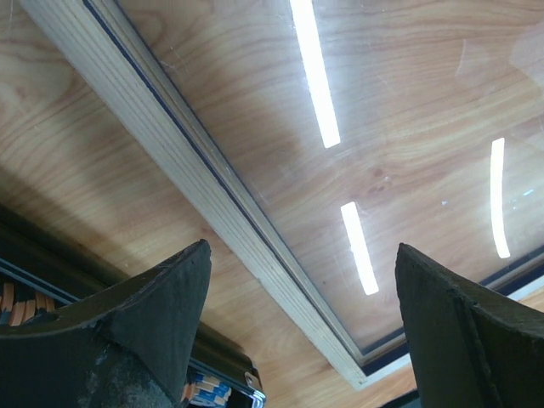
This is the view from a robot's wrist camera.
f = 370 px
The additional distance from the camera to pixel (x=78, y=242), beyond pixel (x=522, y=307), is 9.8 cm.
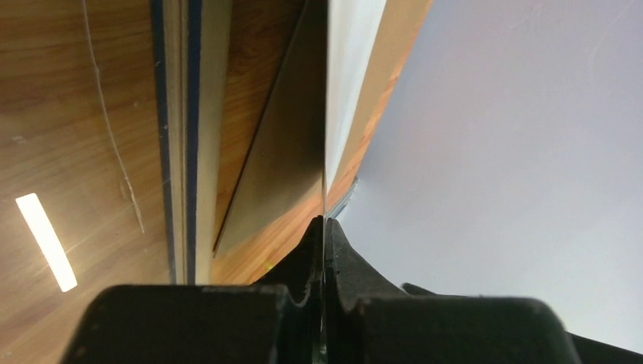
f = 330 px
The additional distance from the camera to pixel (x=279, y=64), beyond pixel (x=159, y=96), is 7.2 cm.
